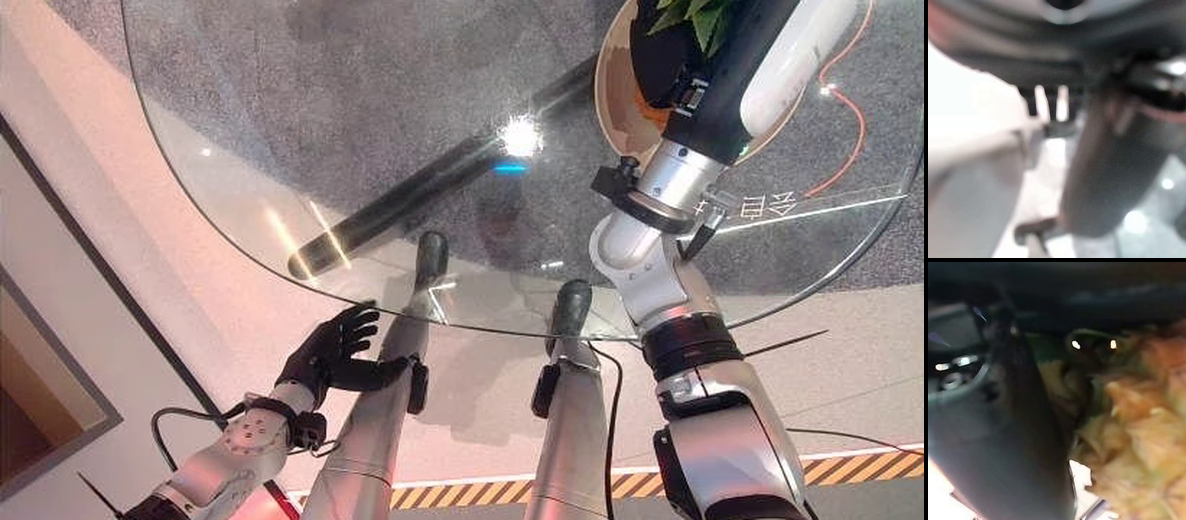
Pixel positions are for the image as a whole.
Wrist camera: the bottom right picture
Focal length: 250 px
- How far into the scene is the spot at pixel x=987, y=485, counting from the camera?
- 0.071 meters
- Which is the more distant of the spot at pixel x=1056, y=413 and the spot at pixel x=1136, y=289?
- the spot at pixel x=1056, y=413
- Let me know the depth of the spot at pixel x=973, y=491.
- 0.072 meters
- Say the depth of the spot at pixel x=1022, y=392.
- 0.061 meters
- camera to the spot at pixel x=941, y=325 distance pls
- 0.054 meters
